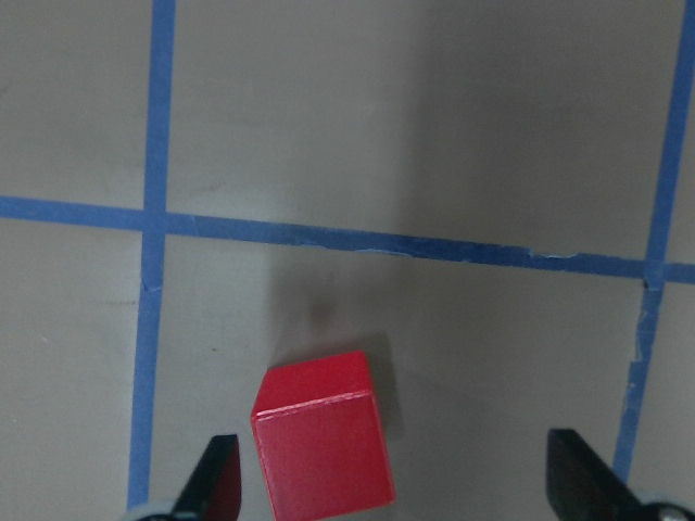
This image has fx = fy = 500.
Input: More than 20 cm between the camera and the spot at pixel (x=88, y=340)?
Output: yes
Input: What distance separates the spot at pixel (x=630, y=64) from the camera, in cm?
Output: I'd say 22.9 cm.
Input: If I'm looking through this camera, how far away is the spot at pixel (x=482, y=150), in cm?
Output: It's 23.1 cm away.
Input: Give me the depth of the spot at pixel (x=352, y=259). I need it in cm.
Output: Approximately 23.6 cm.
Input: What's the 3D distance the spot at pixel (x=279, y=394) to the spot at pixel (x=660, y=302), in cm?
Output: My estimate is 18.9 cm.
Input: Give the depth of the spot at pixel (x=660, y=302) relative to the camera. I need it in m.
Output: Looks like 0.246 m.
